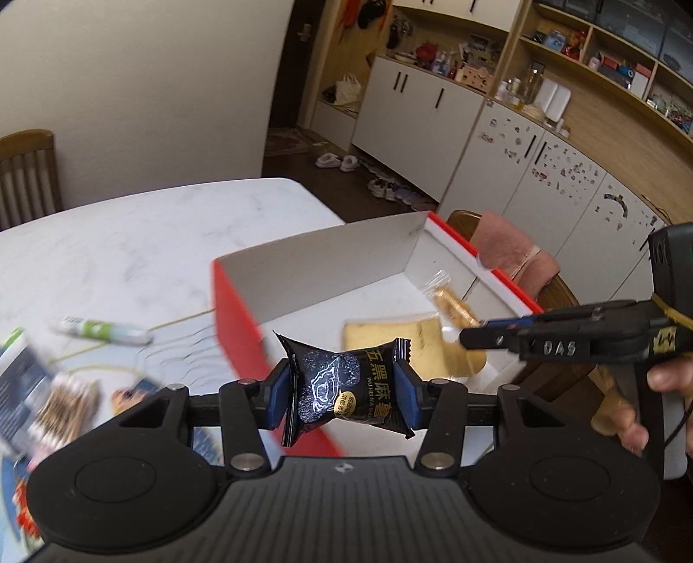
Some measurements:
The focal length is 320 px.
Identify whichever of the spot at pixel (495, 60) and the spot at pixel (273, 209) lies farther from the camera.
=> the spot at pixel (495, 60)
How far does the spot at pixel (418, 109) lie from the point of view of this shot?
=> 76.0 inches
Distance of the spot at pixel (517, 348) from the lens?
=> 7.1 inches
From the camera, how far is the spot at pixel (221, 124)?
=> 42.7 inches
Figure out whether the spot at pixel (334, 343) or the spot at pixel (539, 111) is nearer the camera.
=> the spot at pixel (334, 343)
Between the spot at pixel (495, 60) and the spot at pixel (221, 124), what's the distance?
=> 72.8 inches
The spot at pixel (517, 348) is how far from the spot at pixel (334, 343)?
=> 8.3 inches
